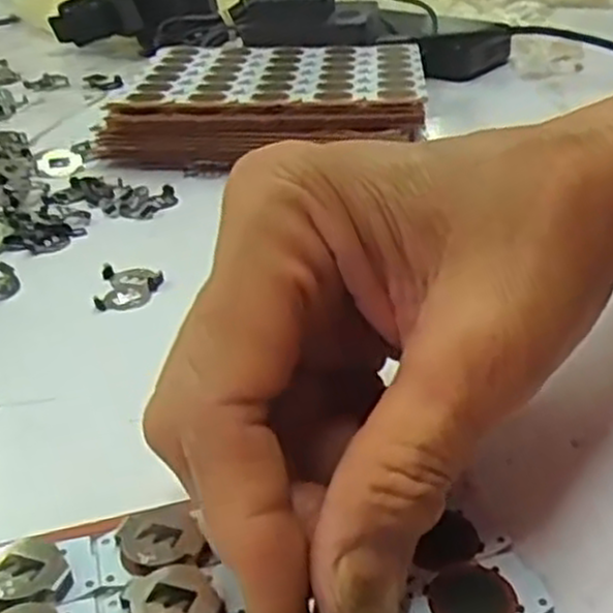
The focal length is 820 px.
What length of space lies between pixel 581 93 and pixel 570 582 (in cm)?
40.0

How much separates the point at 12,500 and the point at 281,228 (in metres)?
0.106

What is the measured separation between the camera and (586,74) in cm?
53.0

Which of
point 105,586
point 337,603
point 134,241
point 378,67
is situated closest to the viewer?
point 337,603

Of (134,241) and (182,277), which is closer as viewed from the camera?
(182,277)

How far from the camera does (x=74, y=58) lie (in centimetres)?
59.6

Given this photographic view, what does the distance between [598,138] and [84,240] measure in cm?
22.3

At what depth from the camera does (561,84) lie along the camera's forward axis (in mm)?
512

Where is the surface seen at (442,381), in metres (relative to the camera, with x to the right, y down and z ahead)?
(0.026, 0.014, 0.157)

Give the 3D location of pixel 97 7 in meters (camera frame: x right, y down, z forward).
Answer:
(-0.148, -0.212, 0.581)

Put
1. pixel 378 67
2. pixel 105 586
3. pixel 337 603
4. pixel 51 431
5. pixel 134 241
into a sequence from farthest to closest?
pixel 378 67, pixel 134 241, pixel 51 431, pixel 105 586, pixel 337 603

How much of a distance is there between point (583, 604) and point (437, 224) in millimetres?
87

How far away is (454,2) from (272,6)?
26.0 centimetres

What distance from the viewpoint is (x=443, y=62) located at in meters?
0.507

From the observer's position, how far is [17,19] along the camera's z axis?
0.685m

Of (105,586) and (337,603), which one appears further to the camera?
(105,586)

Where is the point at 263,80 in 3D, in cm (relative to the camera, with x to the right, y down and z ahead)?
(-2.2, -11.5, 41.6)

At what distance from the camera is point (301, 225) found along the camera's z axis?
16.2cm

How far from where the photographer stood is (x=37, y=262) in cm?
32.5

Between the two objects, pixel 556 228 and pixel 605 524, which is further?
pixel 605 524

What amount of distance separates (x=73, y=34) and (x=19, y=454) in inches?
18.31

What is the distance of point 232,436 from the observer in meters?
0.159

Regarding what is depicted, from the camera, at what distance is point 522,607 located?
0.568 feet
